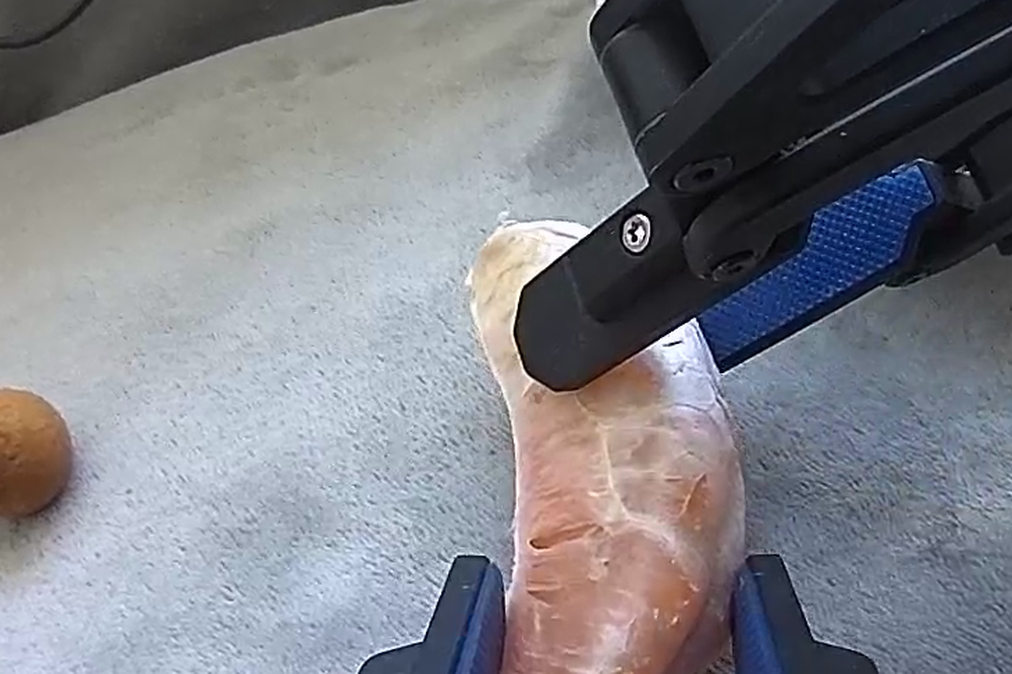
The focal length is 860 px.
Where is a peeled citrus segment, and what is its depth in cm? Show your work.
Pixel: (622, 493)
Opposite edges: (513, 539), (746, 539)
Apparent size = 746 - 513 = 233 px
True size ≈ 3.3 cm
Depth = focal length × true size / apparent size = 860 × 3.3 / 233 = 12.2 cm
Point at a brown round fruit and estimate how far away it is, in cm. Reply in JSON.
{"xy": [6, 451], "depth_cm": 13.8}
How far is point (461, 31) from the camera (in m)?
0.27
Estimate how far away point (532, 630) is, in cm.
11.0
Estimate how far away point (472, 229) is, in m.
0.20
